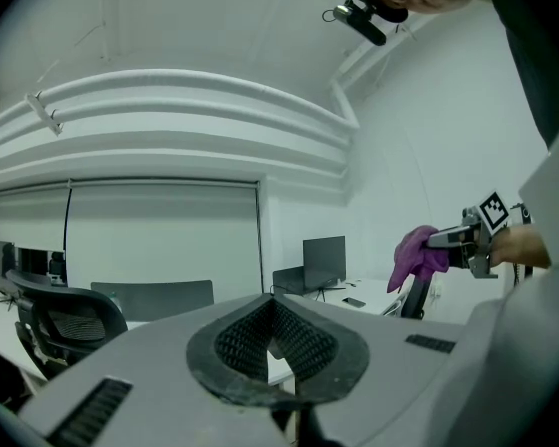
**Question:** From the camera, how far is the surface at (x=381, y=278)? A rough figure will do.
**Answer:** 4 feet.

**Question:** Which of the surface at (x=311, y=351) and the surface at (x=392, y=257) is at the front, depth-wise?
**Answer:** The surface at (x=311, y=351).

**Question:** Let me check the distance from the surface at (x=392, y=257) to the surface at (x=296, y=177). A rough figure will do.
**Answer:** 4 feet.

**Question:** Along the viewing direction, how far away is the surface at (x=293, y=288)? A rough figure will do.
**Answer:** 4 feet.

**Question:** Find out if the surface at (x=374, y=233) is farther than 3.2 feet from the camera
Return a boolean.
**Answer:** True

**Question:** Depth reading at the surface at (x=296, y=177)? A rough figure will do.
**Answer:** 5 feet.

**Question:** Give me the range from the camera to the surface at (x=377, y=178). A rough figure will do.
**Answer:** 5 feet.

